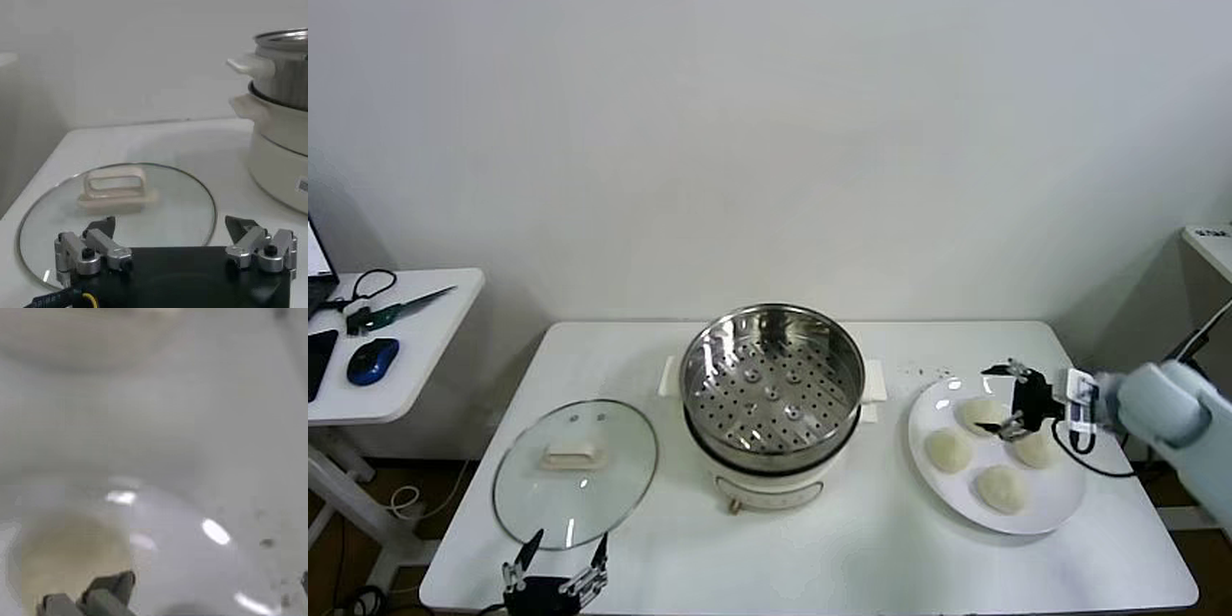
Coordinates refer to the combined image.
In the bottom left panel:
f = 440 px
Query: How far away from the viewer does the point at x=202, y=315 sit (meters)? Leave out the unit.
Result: 0.439
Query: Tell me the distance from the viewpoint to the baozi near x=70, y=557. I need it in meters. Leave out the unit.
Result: 0.311
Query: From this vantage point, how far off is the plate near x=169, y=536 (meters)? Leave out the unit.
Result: 0.340
